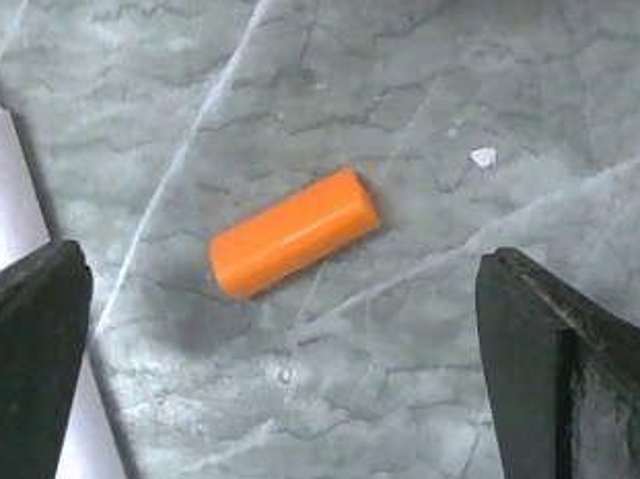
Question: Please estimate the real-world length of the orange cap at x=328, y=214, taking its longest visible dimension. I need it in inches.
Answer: 1.2 inches

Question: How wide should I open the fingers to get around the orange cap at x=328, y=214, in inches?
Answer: 0.5 inches

